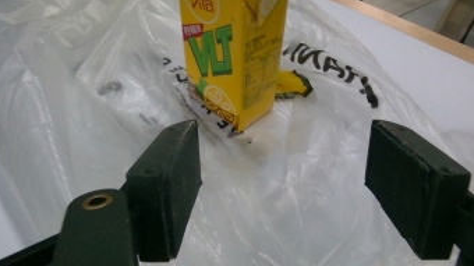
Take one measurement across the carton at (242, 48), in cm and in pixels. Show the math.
True size ≈ 7.3 cm
Opposite edges: (184, 48), (280, 48)
Size in the image = 280 - 184 = 96 px
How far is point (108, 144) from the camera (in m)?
0.213
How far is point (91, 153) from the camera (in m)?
0.206
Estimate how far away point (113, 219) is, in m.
0.060
